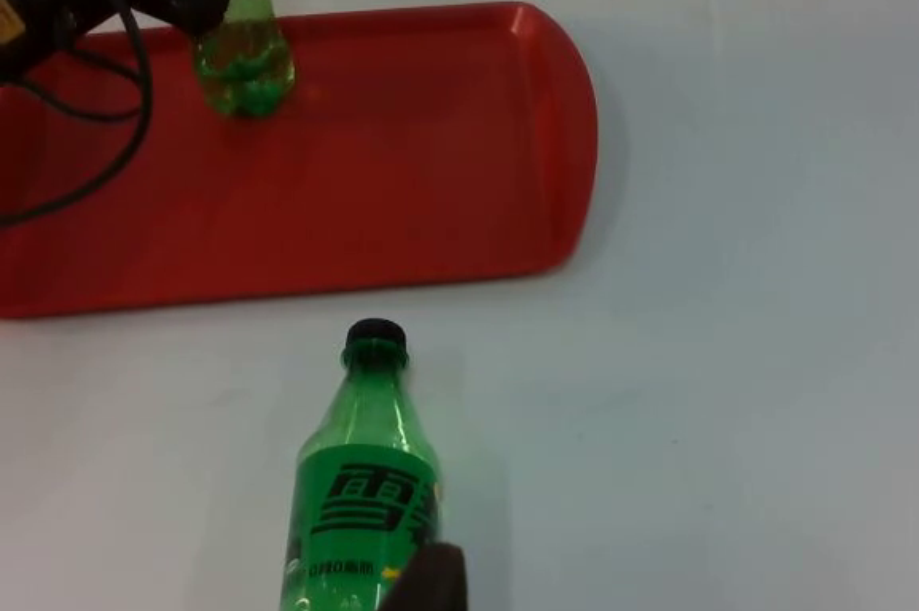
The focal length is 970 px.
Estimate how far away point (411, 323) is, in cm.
51.2
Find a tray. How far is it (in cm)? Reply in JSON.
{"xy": [430, 150], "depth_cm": 59.6}
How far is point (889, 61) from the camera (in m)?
0.64
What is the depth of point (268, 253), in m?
0.55
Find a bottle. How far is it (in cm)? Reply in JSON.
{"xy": [367, 492], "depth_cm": 37.8}
